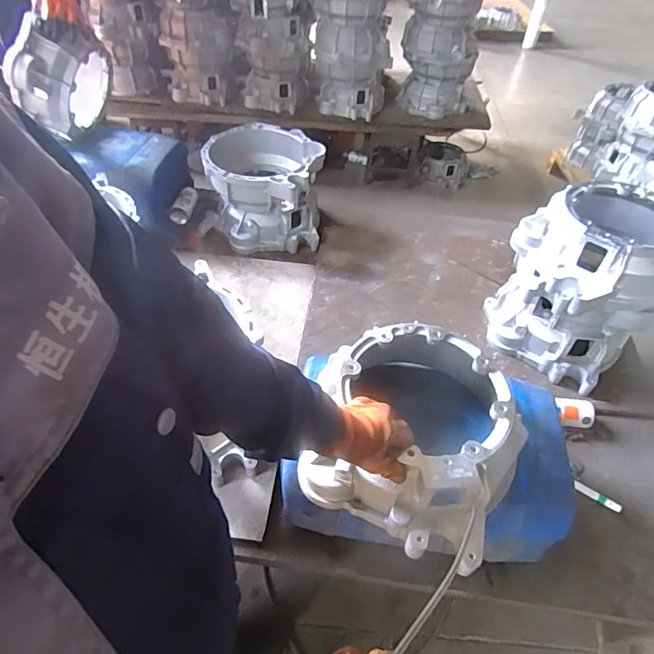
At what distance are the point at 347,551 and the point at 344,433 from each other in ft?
1.51

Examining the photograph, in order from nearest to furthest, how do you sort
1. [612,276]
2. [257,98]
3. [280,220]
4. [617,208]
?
[612,276] → [617,208] → [280,220] → [257,98]

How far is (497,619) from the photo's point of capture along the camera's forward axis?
121.6 cm

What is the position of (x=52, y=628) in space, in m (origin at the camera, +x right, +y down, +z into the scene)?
(-0.098, 0.108, 0.168)

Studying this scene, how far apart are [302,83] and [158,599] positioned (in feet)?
8.15

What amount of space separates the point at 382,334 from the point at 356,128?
1.97 meters

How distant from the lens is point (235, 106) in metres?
2.43

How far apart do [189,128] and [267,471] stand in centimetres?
213.9

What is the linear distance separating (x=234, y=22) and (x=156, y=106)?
0.57 m

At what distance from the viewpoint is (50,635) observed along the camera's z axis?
0.17m

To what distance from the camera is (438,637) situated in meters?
1.19

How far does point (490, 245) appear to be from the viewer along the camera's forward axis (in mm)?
1541

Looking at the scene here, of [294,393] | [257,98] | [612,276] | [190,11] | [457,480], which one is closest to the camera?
[294,393]

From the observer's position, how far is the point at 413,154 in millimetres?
2586

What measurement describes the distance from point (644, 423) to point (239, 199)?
1.18 metres

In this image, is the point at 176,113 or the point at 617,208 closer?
the point at 617,208

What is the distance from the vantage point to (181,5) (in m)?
2.08

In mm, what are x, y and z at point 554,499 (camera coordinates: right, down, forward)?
(345, 261, 713)

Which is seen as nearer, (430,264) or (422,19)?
(430,264)

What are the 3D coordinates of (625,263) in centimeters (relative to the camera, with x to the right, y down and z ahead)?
(57.8, -12.2, 91.1)

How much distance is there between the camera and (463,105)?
8.024 ft

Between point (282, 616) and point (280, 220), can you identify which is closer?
point (282, 616)

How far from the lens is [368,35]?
2071 mm
